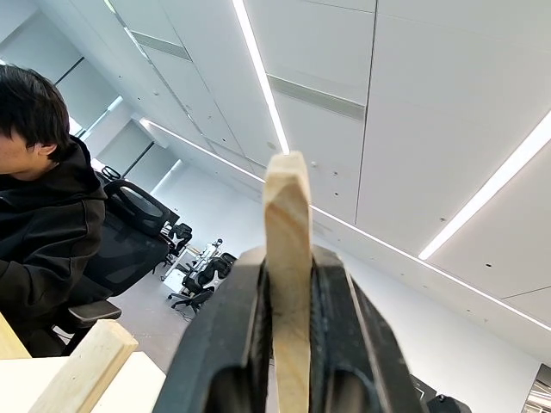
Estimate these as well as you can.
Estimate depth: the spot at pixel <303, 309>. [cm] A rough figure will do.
8 cm
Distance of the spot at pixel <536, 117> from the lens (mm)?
1455 mm
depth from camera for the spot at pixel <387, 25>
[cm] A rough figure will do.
150 cm
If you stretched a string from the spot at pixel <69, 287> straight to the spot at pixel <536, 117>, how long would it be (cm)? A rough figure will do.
232 cm
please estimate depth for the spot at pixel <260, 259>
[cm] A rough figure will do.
8 cm
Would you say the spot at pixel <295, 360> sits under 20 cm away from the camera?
yes
